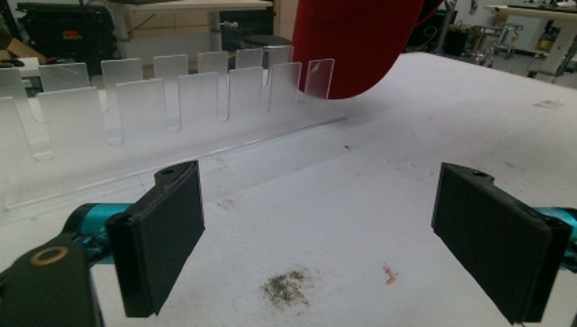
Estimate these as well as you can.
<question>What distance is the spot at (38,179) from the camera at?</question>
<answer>7.0 inches</answer>
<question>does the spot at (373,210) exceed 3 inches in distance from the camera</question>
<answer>yes</answer>
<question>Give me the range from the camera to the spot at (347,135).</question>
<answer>11.5 inches</answer>
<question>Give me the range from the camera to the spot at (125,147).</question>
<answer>7.9 inches</answer>
